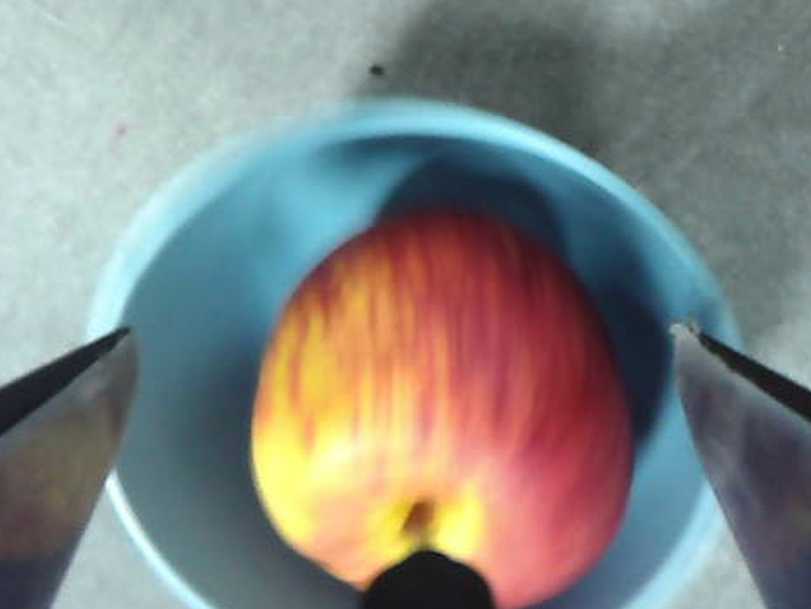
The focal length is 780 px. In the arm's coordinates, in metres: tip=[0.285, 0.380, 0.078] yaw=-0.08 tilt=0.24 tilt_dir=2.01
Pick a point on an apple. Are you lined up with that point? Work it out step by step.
Apple: at (441, 406)
Spot straight below the gripper: (417, 348)
Error right in the picture: about 0.005 m
Error up in the picture: about -0.010 m
Picture right, in the arm's axes = (cos(yaw), sin(yaw)) = (cos(-0.08), sin(-0.08)) = (0.997, -0.080)
Picture up, in the arm's axes = (-sin(yaw), cos(yaw)) = (0.080, 0.997)
Move = error right * picture right + error up * picture up = 0.005 * (0.997, -0.080) + (-0.010) * (0.080, 0.997) = (0.004, -0.010) m
New position = tip + move = (0.285, 0.380) + (0.004, -0.010) = (0.289, 0.370) m
Distance to move = sqrt(0.004^2 + (-0.010)^2) = 0.011 m
Lined up (within 0.02 m)? 0.011 < 0.02, so yes
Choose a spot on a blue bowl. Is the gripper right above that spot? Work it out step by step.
Blue bowl: at (201, 276)
Spot straight below the gripper: (417, 348)
Error right in the picture: about -0.050 m
Error up in the picture: about 0.003 m
Picture right, in the arm's axes = (cos(yaw), sin(yaw)) = (cos(-0.08), sin(-0.08)) = (0.997, -0.080)
Picture up, in the arm's axes = (-sin(yaw), cos(yaw)) = (0.080, 0.997)
Move = error right * picture right + error up * picture up = -0.050 * (0.997, -0.080) + 0.003 * (0.080, 0.997) = (-0.050, 0.007) m
New position = tip + move = (0.285, 0.380) + (-0.050, 0.007) = (0.235, 0.387) m
Distance to move = sqrt((-0.050)^2 + 0.007^2) = 0.050 m
Lined up (within 0.02 m)? 0.050 >= 0.02, so no
